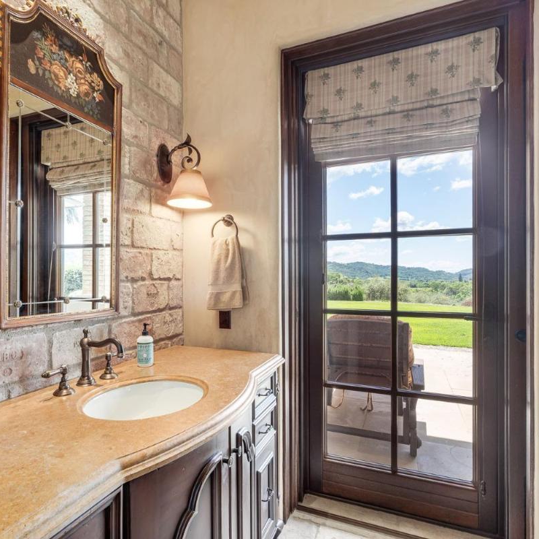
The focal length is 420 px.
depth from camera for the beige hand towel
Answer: 1.84 m
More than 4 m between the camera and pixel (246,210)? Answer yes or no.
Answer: No
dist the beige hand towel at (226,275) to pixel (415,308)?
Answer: 0.83 m
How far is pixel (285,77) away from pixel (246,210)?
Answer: 0.62 m
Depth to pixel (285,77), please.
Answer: 1.88 m
